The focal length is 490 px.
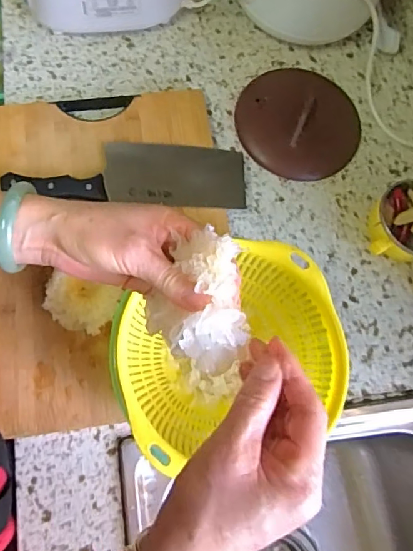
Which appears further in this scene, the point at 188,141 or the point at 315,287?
the point at 188,141

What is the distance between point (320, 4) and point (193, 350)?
20.00 inches

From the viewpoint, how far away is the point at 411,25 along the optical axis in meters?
0.693

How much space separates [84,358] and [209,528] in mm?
304

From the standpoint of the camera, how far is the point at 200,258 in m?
0.318

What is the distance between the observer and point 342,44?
710mm

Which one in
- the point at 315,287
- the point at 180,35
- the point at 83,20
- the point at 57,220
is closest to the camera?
the point at 57,220

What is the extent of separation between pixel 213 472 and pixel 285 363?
75mm

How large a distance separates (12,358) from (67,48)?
1.400ft

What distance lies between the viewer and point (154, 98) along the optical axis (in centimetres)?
61.9

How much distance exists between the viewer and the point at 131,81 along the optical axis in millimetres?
644

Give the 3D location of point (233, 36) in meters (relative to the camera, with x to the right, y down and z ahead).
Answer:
(0.038, -0.356, 0.682)

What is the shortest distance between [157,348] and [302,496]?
0.277 m

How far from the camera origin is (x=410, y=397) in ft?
2.035

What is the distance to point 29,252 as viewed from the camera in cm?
33.8

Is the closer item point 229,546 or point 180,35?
point 229,546

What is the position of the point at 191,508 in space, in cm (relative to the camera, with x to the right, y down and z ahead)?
(-1.1, 11.8, 28.3)

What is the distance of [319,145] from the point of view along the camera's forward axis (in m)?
0.661

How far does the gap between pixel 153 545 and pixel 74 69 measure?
57.8cm

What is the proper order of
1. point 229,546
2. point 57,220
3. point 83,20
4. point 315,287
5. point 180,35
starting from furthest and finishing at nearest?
point 180,35 > point 83,20 > point 315,287 > point 57,220 > point 229,546

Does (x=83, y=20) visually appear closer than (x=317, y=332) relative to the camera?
No

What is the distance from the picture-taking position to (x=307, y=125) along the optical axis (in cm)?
65.5

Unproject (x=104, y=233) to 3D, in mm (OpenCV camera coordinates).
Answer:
(-70, -30, 320)
